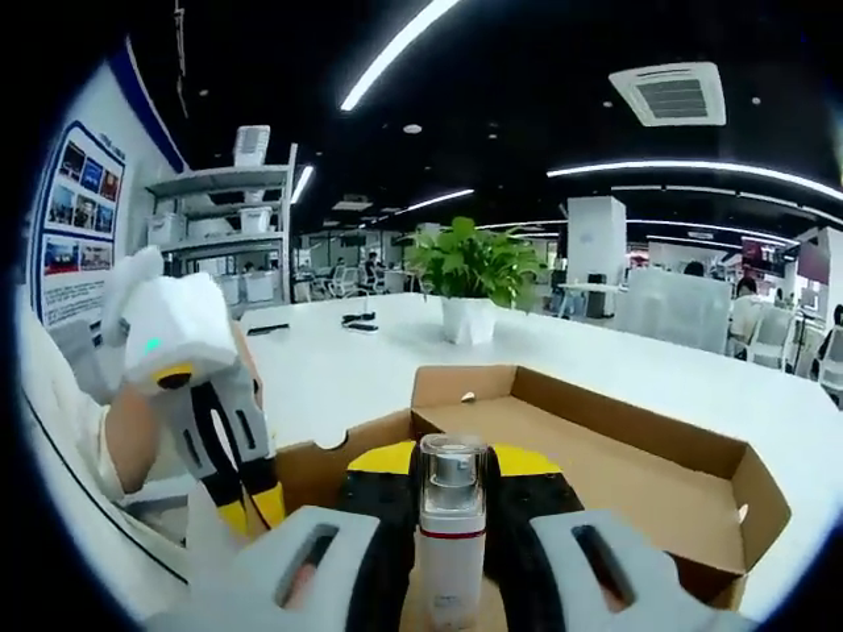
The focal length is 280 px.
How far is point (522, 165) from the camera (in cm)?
359.4
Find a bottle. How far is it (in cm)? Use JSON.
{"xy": [452, 499], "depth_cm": 9.2}
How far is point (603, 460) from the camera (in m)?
0.186
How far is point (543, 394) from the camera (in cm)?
30.6
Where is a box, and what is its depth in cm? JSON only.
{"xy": [607, 450], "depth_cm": 20.4}
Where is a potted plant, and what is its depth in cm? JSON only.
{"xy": [469, 266], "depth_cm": 66.4}
